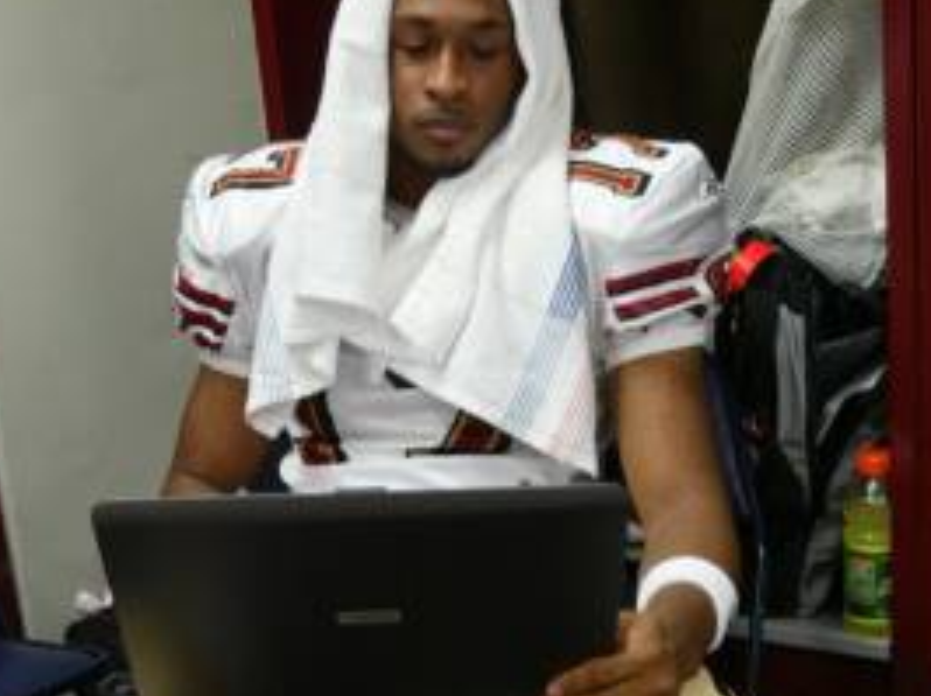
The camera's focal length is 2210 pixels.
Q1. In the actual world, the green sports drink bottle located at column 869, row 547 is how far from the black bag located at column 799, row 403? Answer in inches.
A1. 6.6 in.

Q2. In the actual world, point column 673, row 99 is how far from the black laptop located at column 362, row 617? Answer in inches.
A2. 43.5 in.

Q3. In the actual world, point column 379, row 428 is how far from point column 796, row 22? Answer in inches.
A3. 24.4 in.

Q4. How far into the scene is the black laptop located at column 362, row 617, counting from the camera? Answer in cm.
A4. 170.5 cm.

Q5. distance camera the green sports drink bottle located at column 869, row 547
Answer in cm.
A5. 228.4 cm.

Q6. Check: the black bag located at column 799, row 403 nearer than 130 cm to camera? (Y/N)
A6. N.

